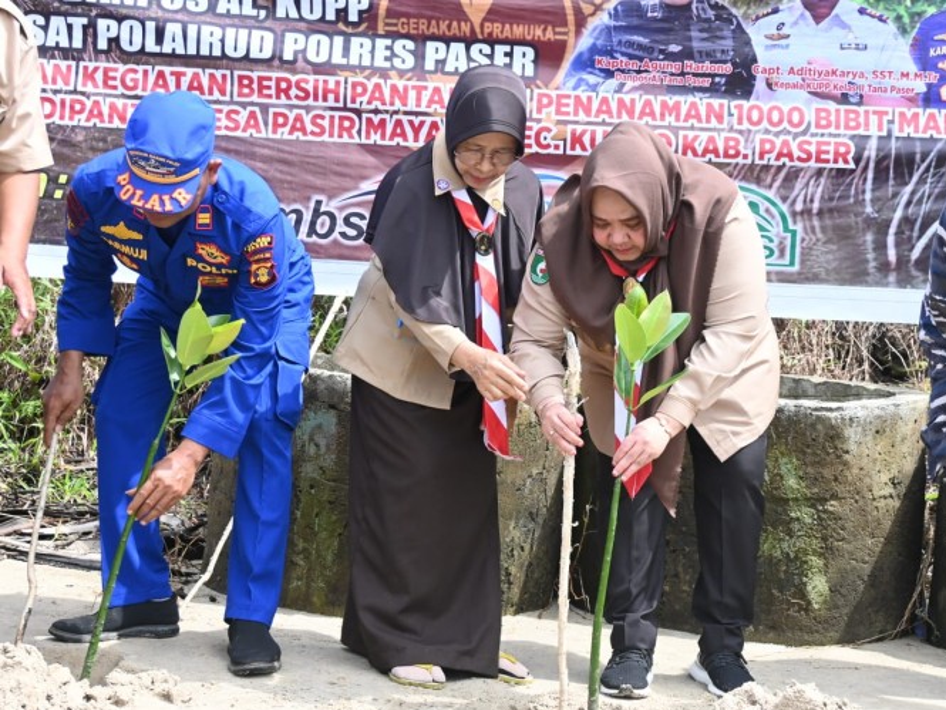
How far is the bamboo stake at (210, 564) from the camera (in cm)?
482.8
